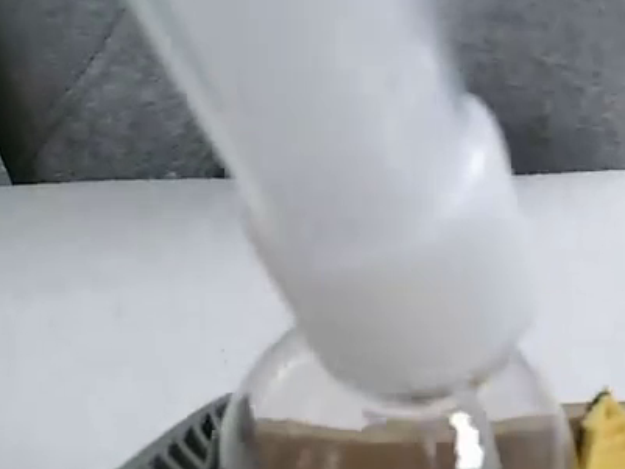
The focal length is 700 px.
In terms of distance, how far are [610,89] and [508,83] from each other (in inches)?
1.94

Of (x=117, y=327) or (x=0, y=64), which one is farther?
(x=0, y=64)

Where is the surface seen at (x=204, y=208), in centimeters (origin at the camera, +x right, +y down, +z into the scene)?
(-4.2, -1.0, 27.2)

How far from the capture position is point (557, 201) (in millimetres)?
285

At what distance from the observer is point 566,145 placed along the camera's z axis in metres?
0.331

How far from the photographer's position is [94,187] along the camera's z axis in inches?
11.09

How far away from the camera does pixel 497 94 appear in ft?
1.029

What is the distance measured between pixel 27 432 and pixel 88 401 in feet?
0.056

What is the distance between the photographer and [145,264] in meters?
0.243

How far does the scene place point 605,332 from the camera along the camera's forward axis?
223 mm

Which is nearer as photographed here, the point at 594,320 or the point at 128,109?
the point at 594,320

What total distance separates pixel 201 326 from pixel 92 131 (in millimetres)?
126

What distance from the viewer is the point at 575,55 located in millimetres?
307

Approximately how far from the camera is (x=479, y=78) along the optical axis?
0.308 meters

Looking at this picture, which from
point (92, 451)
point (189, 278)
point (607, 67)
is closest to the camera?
point (92, 451)

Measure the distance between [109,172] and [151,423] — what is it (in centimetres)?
15.1

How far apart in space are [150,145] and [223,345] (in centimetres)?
12.6

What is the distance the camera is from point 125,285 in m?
0.234

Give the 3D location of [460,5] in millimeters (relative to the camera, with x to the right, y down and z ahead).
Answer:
(59, -92, 287)

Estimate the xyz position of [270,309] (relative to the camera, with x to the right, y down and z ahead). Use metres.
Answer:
(-0.014, 0.024, 0.227)

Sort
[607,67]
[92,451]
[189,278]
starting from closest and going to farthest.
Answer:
[92,451], [189,278], [607,67]

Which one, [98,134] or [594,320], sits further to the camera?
[98,134]

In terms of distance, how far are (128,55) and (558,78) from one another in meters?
0.183
